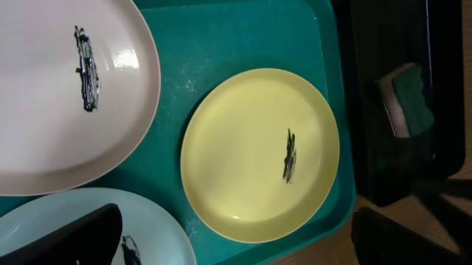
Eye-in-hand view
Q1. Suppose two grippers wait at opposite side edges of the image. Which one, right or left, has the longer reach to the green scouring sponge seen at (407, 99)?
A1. left

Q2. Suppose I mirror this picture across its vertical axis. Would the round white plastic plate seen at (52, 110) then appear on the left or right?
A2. right

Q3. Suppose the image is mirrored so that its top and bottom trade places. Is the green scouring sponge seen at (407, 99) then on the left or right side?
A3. right

